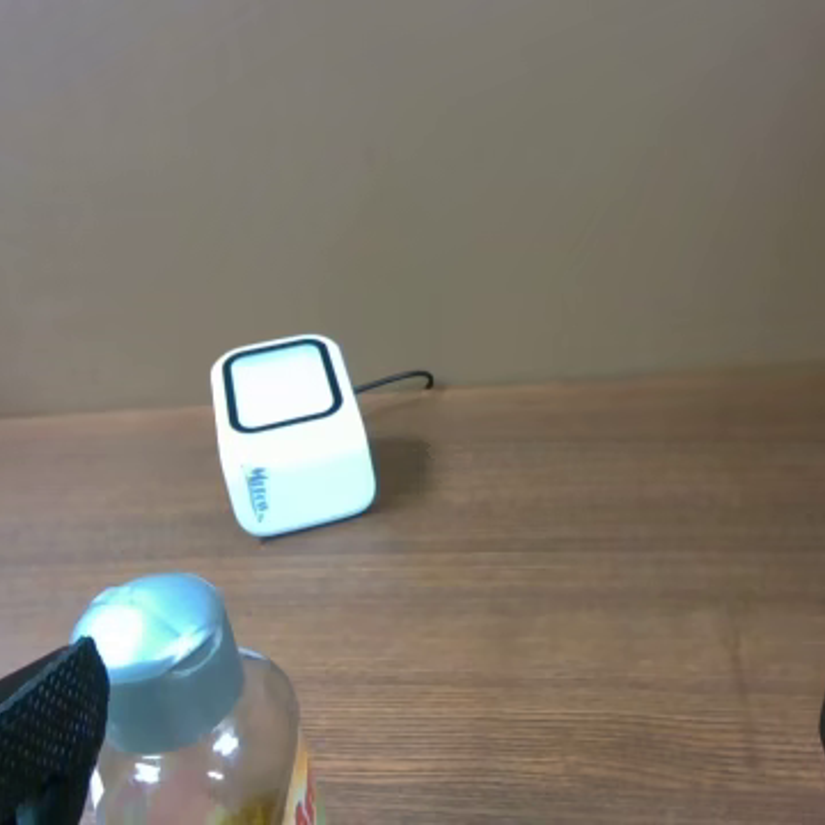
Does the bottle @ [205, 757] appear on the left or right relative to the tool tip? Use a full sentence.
To line up with the bottle @ [205, 757], the gripper must shift left.

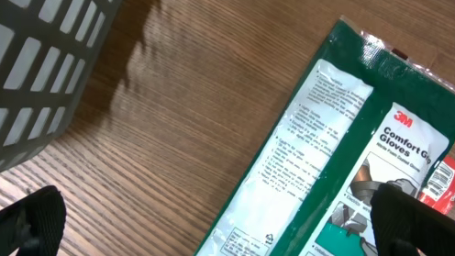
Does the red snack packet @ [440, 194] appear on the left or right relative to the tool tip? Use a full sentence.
To line up with the red snack packet @ [440, 194], the gripper must shift right.

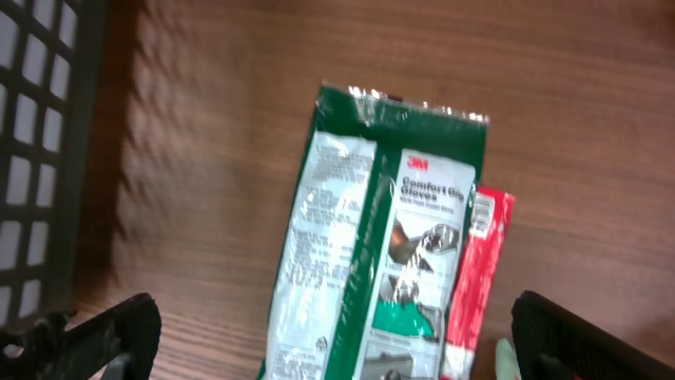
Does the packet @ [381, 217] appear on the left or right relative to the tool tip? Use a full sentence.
To line up with the packet @ [381, 217], the gripper must shift right.

